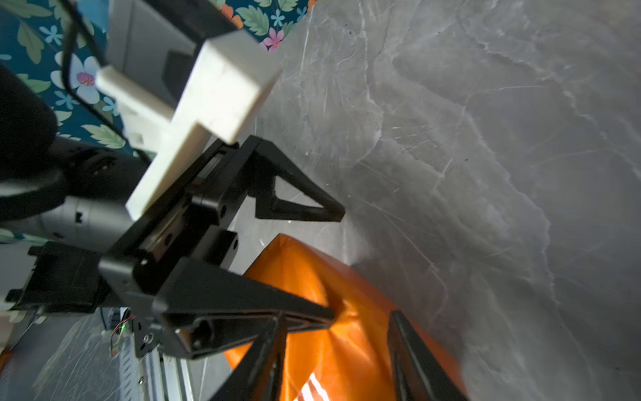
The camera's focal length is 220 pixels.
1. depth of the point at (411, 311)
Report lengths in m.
About 0.220 m.
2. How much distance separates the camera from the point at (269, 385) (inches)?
About 2.8 in.
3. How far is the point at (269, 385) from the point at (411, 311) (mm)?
About 183 mm.
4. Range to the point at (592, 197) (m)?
About 0.193 m.
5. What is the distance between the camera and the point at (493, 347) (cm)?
About 18.6 cm.
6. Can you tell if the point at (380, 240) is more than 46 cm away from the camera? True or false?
False.
